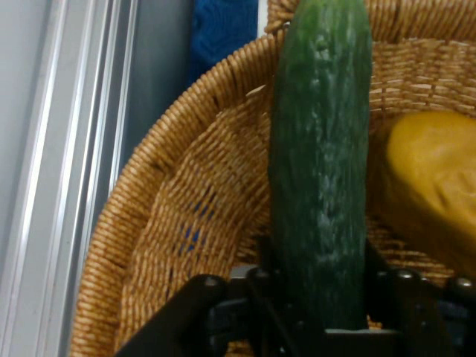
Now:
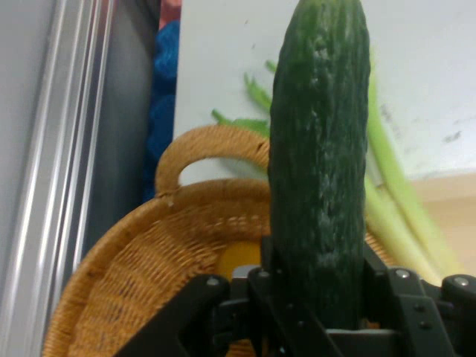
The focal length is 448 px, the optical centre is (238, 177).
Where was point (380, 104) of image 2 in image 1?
out of view
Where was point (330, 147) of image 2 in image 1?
moved
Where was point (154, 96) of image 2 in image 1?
out of view
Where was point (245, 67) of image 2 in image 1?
out of view
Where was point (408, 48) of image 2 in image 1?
out of view
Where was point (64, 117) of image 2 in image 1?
out of view
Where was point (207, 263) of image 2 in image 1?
hidden
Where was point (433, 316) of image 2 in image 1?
on the gripper
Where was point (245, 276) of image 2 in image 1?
on the gripper
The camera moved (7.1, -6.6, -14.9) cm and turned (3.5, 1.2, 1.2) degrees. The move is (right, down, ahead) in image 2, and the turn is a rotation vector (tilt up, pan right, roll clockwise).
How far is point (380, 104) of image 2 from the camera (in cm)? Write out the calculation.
Same point in image 1: out of view, so can't triangulate
Depth ≈ 44.7 cm
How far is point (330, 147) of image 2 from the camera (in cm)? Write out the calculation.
Same point in image 1: it moved, so can't triangulate
Depth ≈ 13.1 cm
